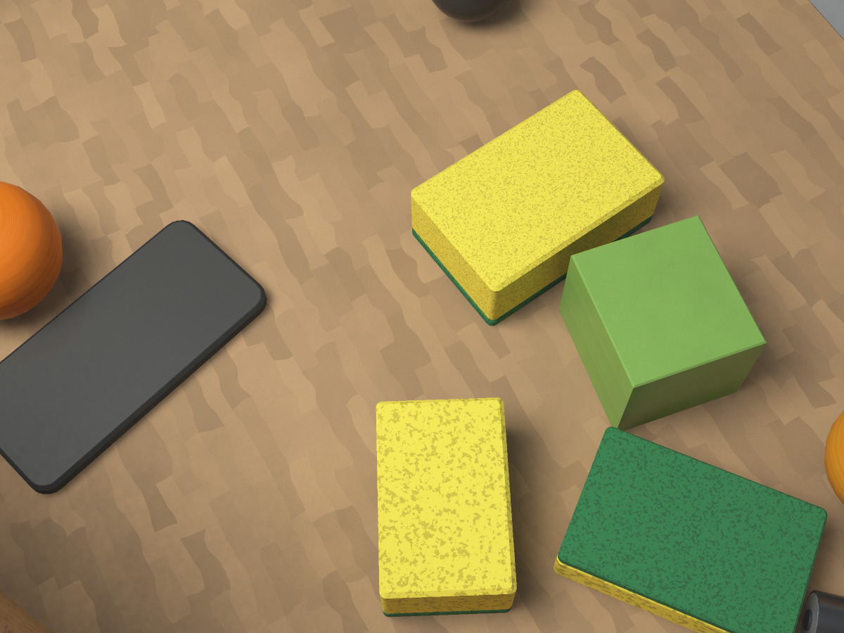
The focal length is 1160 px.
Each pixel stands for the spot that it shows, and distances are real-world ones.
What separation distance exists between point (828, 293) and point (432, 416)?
0.216 metres

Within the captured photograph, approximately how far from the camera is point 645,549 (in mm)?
494

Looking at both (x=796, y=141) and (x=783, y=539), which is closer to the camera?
(x=783, y=539)

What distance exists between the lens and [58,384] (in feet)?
1.802

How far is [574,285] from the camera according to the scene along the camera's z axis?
0.533m

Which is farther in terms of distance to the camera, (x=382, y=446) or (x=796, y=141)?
(x=796, y=141)

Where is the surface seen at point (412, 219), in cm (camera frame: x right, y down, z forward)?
(-0.5, -4.8, 57.9)

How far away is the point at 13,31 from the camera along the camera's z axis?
2.144ft

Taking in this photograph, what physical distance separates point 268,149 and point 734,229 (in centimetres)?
24.6

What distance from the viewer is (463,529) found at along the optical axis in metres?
0.485

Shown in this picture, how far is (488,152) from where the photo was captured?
567 mm

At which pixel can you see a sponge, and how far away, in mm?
(444,508), 489 mm

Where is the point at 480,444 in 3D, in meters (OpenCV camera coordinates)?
(0.025, 0.055, 0.502)

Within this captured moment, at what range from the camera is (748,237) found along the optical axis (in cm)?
59.1

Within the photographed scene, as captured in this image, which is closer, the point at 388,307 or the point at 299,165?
the point at 388,307

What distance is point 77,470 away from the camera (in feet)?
1.750

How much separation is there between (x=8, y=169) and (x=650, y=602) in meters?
0.391

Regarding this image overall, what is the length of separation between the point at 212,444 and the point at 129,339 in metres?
0.067
